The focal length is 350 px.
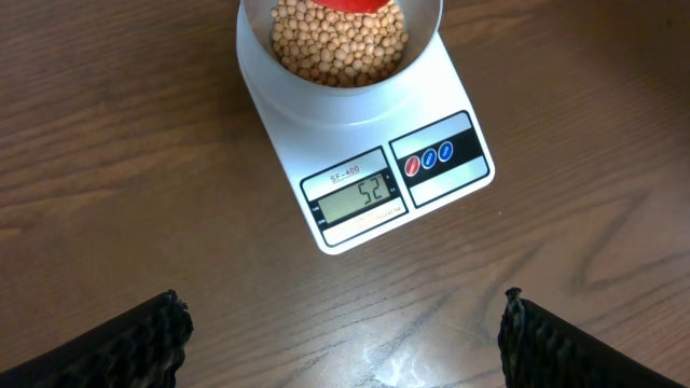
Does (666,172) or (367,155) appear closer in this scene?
(367,155)

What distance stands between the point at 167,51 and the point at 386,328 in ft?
0.916

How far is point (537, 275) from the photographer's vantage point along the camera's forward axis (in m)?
0.289

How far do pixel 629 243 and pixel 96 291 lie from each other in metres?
0.433

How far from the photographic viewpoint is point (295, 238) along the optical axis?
0.274 meters

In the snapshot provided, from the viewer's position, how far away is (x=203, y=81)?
0.906 ft

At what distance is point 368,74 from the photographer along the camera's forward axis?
23.6 cm

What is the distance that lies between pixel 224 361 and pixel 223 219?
0.108m

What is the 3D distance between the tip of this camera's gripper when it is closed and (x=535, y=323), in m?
0.048

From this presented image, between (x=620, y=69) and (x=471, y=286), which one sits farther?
(x=620, y=69)

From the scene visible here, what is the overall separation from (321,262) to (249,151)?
0.104 meters

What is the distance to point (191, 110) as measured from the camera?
0.898 feet

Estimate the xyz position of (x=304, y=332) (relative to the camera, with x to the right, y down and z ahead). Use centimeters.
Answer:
(-3.4, 10.6, 27.0)

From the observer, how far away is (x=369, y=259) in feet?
0.912

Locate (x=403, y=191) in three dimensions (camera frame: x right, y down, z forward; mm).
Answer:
(42, -3, 267)

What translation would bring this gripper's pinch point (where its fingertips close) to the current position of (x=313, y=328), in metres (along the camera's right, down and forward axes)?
(-0.026, 0.070, 0.175)

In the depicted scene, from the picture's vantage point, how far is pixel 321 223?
259 mm

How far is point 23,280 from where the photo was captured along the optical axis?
255mm

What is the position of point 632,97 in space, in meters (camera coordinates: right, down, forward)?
(0.252, -0.087, 0.308)

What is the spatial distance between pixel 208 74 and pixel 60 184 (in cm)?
13.9

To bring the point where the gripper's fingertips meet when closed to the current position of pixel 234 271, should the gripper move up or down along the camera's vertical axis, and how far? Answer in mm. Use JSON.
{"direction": "down", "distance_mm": 25}

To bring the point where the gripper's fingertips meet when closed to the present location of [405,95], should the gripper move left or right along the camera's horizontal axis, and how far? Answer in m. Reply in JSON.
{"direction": "right", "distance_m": 0.044}

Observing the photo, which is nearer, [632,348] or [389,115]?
[389,115]

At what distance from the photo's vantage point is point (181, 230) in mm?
267

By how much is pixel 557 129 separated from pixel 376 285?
8.04 inches
